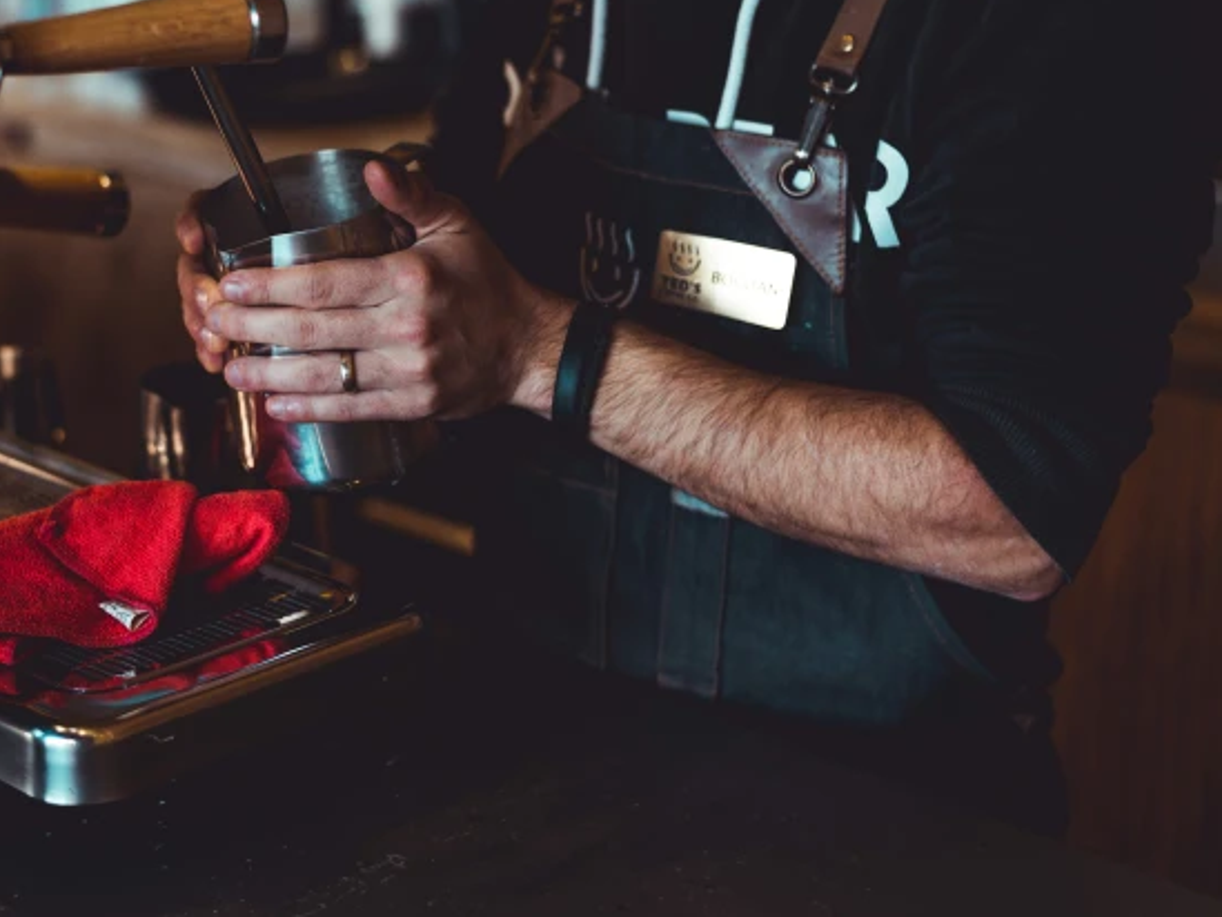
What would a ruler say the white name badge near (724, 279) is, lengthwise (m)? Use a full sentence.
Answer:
From one end to the other, the white name badge near (724, 279) is roughly 0.08 m.
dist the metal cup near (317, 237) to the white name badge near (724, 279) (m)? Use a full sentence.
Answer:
The Euclidean distance from the metal cup near (317, 237) to the white name badge near (724, 279) measures 0.35 m.
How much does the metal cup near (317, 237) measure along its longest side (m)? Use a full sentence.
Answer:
In real life, the metal cup near (317, 237) is about 0.16 m long.
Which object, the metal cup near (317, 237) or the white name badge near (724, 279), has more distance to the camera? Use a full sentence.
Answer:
Out of the metal cup near (317, 237) and the white name badge near (724, 279), the one further from the camera is the white name badge.
